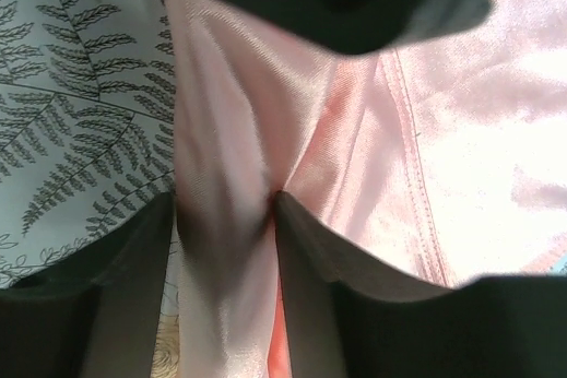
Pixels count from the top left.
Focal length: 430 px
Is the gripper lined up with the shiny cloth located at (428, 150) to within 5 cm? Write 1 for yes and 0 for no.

0

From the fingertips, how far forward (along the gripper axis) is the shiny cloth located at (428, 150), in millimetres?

26

